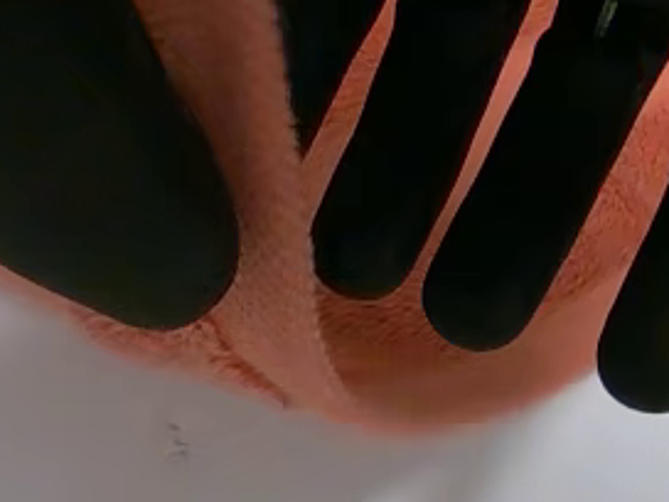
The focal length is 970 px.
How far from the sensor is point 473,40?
0.474ft

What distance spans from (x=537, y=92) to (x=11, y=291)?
0.104 m

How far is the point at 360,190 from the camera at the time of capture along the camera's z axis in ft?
0.475

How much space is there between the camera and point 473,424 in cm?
20.3

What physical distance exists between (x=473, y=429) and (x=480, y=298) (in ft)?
0.248

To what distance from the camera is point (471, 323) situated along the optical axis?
142 mm

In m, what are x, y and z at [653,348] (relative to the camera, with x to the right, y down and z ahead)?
(0.043, 0.013, 0.130)

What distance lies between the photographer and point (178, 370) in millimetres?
188

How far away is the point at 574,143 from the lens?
14.0 centimetres

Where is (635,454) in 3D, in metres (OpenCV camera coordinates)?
(0.070, 0.047, 0.220)

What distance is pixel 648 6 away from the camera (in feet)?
0.448

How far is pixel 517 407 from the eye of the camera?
208 mm

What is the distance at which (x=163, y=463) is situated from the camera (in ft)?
0.615

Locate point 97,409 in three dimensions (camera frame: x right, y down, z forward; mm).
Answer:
(-46, 31, 187)
